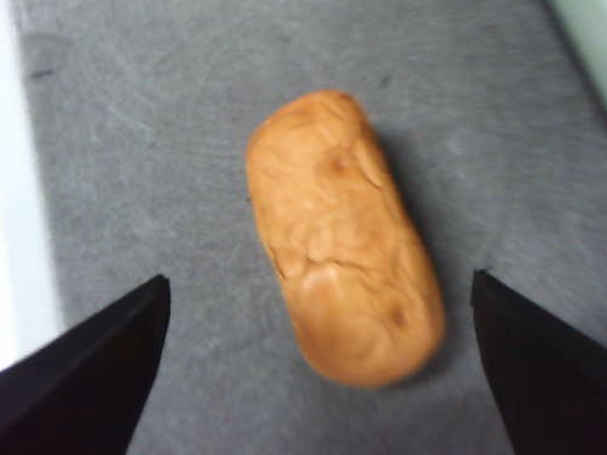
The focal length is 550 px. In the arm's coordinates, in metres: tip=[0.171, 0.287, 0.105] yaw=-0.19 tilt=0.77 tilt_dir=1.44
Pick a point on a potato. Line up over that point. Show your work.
Potato: pixel (340, 236)
Where the gripper would land: (328, 311)
Gap right in the image ≈ 0.003 m
Gap up in the image ≈ 0.020 m
Image right, in the arm's axes = (cos(yaw), sin(yaw)) = (cos(-0.19), sin(-0.19)) = (0.982, -0.189)
Image up, in the arm's axes = (-sin(yaw), cos(yaw)) = (0.189, 0.982)
Move = gap right × image right + gap up × image up = 0.003 × (0.982, -0.189) + 0.020 × (0.189, 0.982) = (0.007, 0.019) m
New position = tip + move = (0.171, 0.287) + (0.007, 0.019) = (0.178, 0.306) m
Distance to move = √(0.007² + 0.019²) = 0.02025 m
Lined up to begin with (within 0.02 m)? 0.02025 ≥ 0.02, so no
